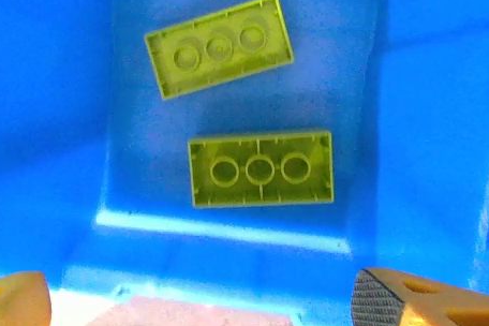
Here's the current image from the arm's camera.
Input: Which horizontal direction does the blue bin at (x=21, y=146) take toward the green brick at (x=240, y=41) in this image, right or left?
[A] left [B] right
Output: B
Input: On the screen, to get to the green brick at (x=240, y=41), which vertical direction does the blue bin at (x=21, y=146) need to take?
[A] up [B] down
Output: A
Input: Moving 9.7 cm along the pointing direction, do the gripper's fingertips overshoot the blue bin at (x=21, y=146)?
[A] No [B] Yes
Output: B
